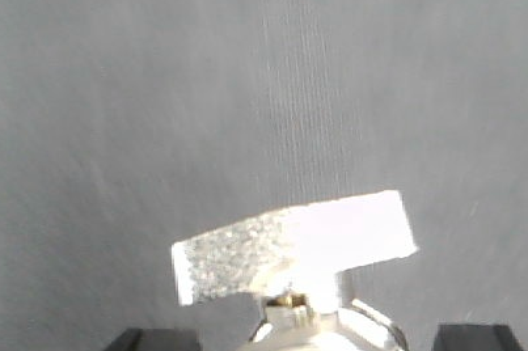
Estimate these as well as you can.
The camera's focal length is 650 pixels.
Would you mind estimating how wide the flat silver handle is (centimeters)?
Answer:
around 1.4 centimeters
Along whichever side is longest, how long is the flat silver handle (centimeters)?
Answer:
around 4.2 centimeters
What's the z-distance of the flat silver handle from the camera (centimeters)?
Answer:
around 10.5 centimeters
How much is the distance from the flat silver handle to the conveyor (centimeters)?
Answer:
around 24.9 centimeters
